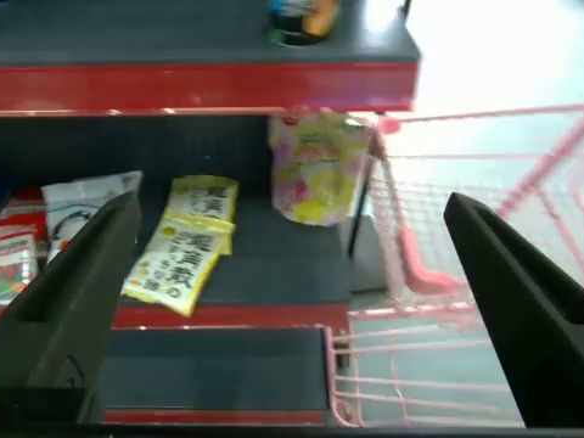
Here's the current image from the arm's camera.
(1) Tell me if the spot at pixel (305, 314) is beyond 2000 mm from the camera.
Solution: Nope
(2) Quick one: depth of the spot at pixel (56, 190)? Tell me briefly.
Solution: It's 697 mm away.
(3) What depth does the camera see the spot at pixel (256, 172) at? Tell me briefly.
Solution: It's 813 mm away.
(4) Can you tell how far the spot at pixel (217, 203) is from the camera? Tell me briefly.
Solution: Around 752 mm.
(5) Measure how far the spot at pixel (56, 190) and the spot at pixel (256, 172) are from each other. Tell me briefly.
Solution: Around 374 mm.
